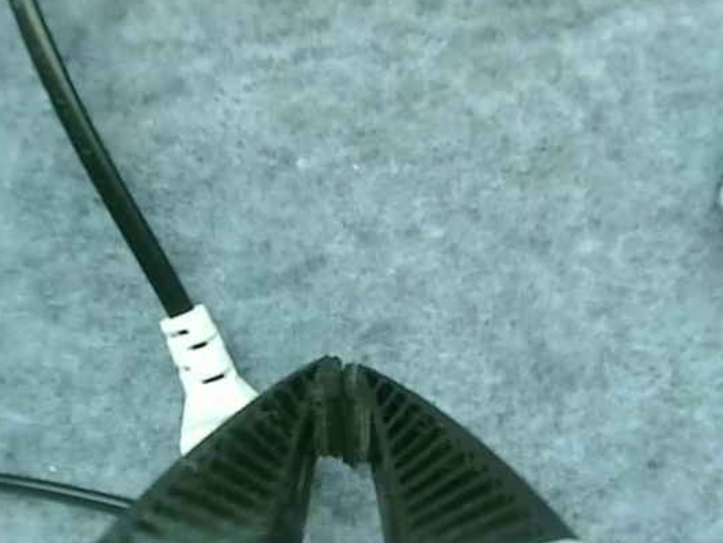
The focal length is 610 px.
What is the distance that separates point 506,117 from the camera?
0.399ft

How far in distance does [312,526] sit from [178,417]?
3.7cm

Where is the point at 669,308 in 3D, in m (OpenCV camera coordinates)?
(0.063, 0.008, 0.123)

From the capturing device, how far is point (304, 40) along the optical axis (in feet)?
0.403

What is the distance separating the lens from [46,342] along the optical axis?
133 mm

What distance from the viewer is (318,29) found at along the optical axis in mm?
122

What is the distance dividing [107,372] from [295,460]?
0.055 metres

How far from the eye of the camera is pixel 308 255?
5.01 inches

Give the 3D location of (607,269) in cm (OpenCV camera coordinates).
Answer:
(5.0, 0.0, 12.3)

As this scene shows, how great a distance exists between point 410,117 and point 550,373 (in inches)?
2.37

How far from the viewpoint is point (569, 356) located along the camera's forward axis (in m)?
0.125

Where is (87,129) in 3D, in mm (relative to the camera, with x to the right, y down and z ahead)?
(-51, -26, 117)

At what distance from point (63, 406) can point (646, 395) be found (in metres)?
0.123

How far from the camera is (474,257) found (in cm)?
12.5

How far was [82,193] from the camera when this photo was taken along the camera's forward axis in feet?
0.423

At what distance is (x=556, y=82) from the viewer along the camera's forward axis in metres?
0.120

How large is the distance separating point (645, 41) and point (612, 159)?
24mm

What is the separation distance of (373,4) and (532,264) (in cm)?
6.1
